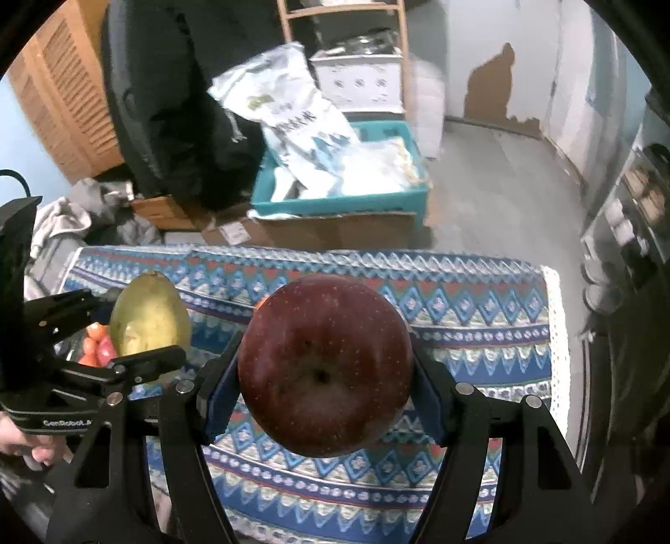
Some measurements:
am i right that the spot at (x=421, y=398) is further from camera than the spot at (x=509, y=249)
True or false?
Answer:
false
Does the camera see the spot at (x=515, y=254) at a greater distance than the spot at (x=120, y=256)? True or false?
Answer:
true
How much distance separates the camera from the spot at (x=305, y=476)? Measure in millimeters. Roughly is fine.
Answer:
226
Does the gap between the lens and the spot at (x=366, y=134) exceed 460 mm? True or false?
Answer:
true
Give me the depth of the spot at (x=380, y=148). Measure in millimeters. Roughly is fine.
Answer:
423
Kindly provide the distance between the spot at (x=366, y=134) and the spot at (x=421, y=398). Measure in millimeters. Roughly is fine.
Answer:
646
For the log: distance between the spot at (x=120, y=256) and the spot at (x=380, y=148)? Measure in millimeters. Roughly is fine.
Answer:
609
